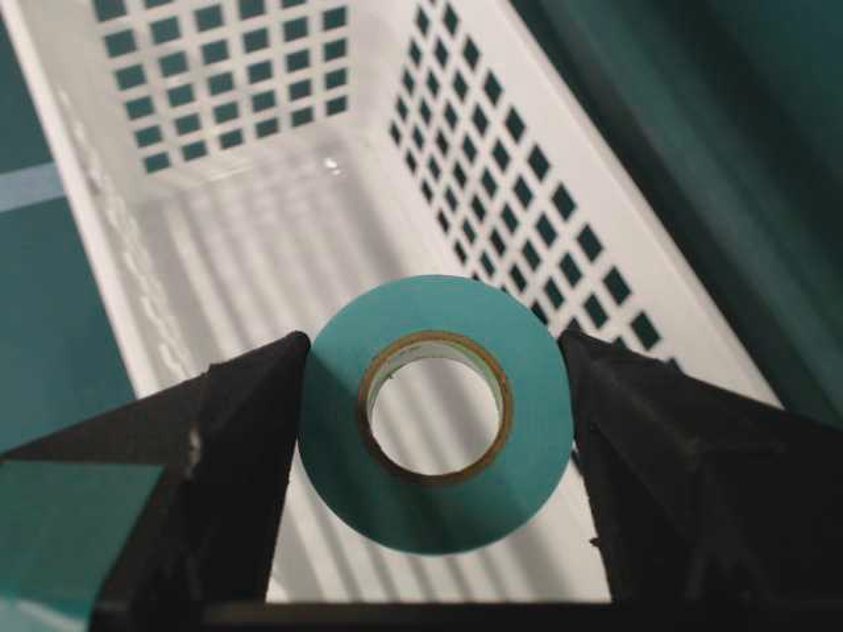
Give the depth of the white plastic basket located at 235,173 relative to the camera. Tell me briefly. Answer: Approximately 36.9 cm.
